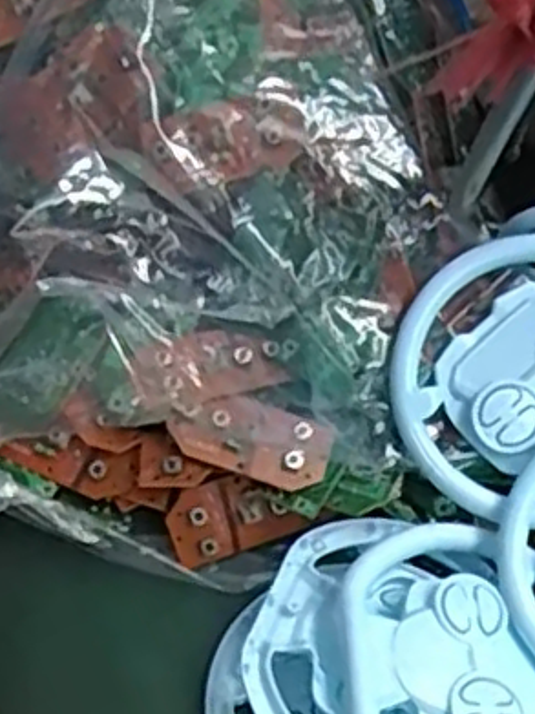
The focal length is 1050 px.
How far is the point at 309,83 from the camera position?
0.39 m

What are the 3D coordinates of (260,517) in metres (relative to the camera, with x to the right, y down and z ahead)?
(-0.003, 0.061, 0.393)

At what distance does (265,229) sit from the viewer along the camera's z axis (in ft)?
1.28

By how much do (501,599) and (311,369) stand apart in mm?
108

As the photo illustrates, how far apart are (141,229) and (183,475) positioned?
0.09 metres

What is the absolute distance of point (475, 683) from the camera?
334mm

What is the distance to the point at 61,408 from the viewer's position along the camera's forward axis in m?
0.39

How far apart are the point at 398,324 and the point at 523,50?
139 millimetres

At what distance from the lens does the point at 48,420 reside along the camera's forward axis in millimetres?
394

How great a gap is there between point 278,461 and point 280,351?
0.04 metres

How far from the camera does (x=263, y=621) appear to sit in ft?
1.16

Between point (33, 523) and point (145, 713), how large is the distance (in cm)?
8.2

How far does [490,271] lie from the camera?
39.3 centimetres

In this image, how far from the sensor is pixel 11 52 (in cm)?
39.3

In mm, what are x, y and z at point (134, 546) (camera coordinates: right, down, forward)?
(-51, 73, 393)

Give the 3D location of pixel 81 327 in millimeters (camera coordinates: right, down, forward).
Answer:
(-70, -10, 396)

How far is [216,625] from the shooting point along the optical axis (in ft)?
1.25

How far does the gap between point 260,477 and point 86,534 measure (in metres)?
0.07
